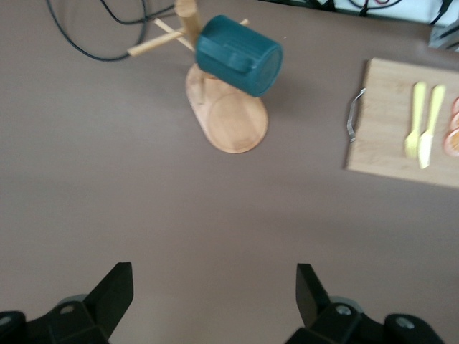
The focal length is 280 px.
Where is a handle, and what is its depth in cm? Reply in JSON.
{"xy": [439, 91], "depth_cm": 58.1}
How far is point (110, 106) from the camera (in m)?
0.612
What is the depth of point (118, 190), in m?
0.629
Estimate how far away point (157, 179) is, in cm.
62.6
